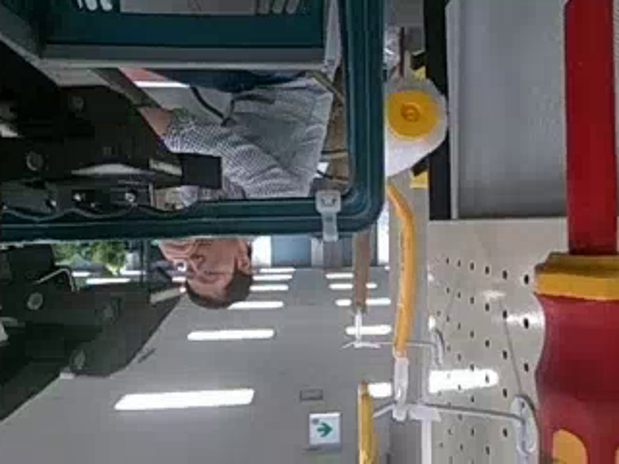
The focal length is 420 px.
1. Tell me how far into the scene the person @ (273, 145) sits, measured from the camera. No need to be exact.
Roughly 126 cm from the viewpoint.
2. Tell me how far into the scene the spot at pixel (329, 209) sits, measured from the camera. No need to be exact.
Roughly 14 cm from the viewpoint.
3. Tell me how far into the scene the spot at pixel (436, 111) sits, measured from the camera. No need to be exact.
Roughly 21 cm from the viewpoint.
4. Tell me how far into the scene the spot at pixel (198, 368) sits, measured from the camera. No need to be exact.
Roughly 353 cm from the viewpoint.
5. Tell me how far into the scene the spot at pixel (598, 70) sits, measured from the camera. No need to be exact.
Roughly 8 cm from the viewpoint.
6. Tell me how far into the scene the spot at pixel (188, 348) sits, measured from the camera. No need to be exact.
Roughly 368 cm from the viewpoint.
